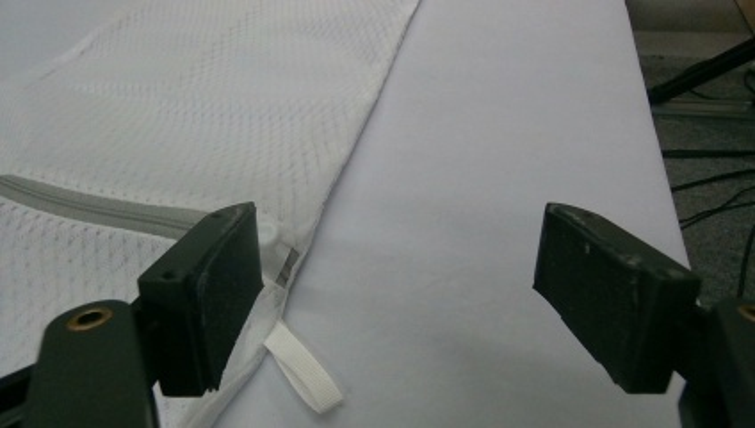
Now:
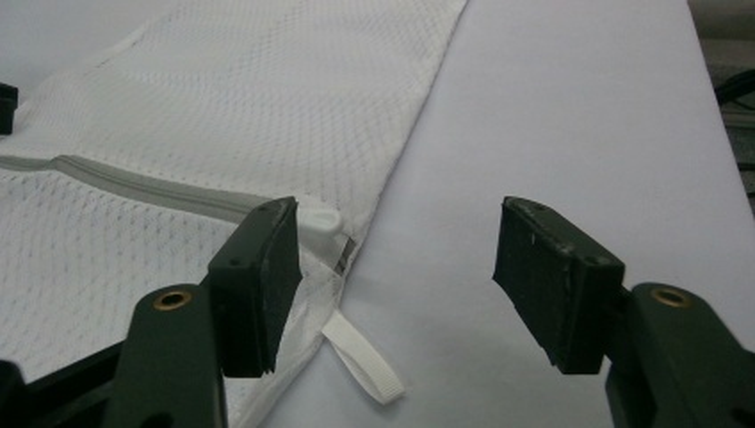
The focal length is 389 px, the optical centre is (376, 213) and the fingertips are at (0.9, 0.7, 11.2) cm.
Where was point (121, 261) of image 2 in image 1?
[60, 283]
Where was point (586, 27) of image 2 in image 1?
[532, 28]
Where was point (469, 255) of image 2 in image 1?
[411, 260]
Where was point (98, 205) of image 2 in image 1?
[34, 227]
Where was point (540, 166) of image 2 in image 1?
[486, 168]
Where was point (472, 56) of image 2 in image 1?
[421, 59]
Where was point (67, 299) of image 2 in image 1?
[3, 325]
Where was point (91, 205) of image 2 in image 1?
[26, 227]
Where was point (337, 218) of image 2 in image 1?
[274, 231]
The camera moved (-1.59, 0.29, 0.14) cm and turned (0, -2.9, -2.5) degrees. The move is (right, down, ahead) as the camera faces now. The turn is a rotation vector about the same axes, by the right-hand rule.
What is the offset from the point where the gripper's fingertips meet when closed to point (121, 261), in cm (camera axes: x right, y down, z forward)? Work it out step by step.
Match in image 1: (60, 283)
Lens distortion: small
Corrected for the turn = (60, 283) rotated by (0, 2.9, 2.5) degrees = (89, 267)
Parallax in x = 89 - 121 = -32 px
Pixels from centre = 89 - 376 = -287 px
Depth = (focal length * move right - pixels from centre * move ahead) / parallax = (389 * (-1.59) - (-287) * 0.14) / (-32) = (-618.51 - (-40.18)) / (-32) = -578.33 / (-32) = 18.1 cm
Right of the camera = (x - centre x) * depth / focal length = (121 - 376) * 18.1 / 389 = -11.9 cm
Down from the camera = (y - centre y) * depth / focal length = (261 - 213) * 18.1 / 389 = 2.2 cm
From the fingertips = (right, down, depth) - fingertips = (-11.9, 2.2, 18.1) - (0.9, 0.7, 11.2) = (-12.8, 1.5, 6.9) cm
Would the fingertips close on that exact spot? no
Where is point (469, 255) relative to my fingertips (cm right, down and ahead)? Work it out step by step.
Match in image 1: (411, 260)
Lens distortion: small
Corrected for the turn = (411, 260) rotated by (0, 2.9, 2.5) degrees = (429, 262)
Parallax in x = 429 - 469 = -40 px
Pixels from centre = 429 - 376 = 53 px
Depth = (focal length * move right - pixels from centre * move ahead) / parallax = (389 * (-1.59) - 53 * 0.14) / (-40) = (-618.51 - 7.42) / (-40) = -625.93 / (-40) = 15.6 cm
Right of the camera = (x - centre x) * depth / focal length = (469 - 376) * 15.6 / 389 = 3.7 cm
Down from the camera = (y - centre y) * depth / focal length = (255 - 213) * 15.6 / 389 = 1.7 cm
From the fingertips = (right, down, depth) - fingertips = (3.7, 1.7, 15.6) - (0.9, 0.7, 11.2) = (2.8, 1.0, 4.4) cm
Would the fingertips close on that exact spot? no
